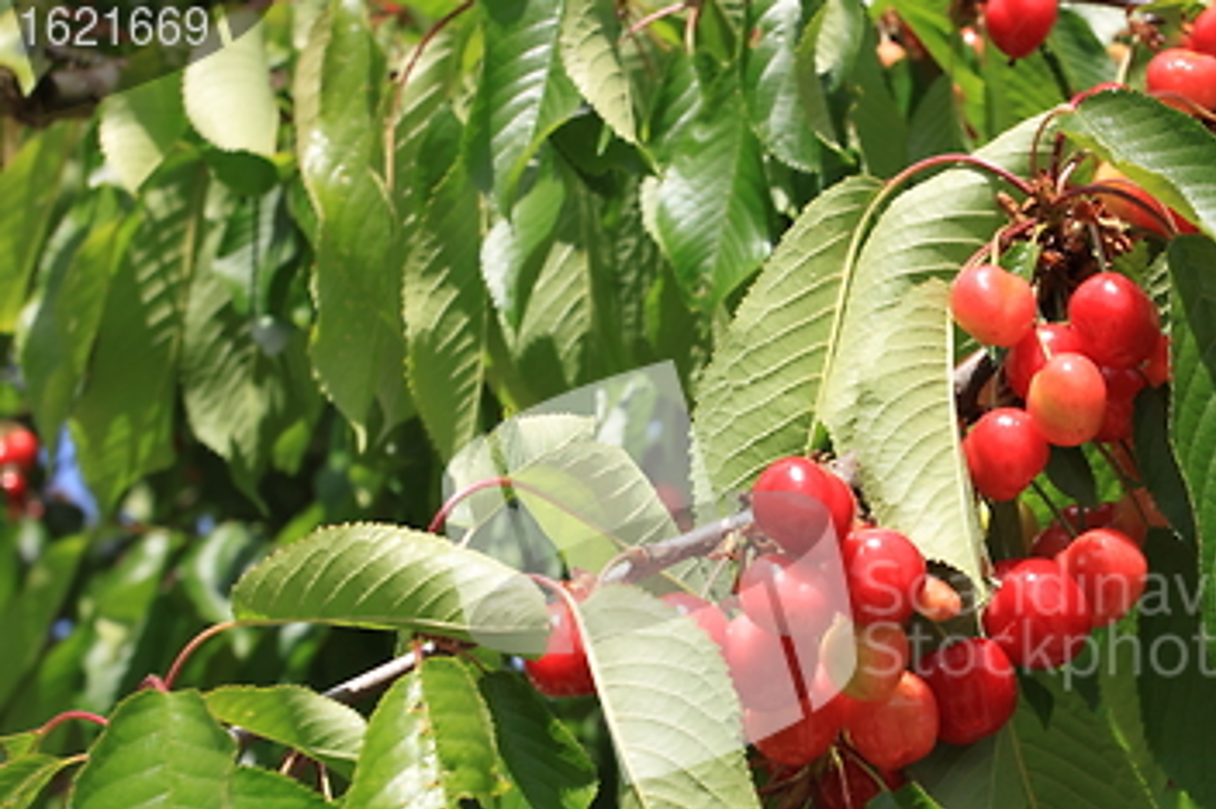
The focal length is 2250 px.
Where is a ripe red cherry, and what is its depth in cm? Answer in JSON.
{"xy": [1038, 613], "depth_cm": 44.2}
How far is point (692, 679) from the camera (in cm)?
40.3
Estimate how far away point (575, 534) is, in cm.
47.2
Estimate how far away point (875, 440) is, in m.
0.437
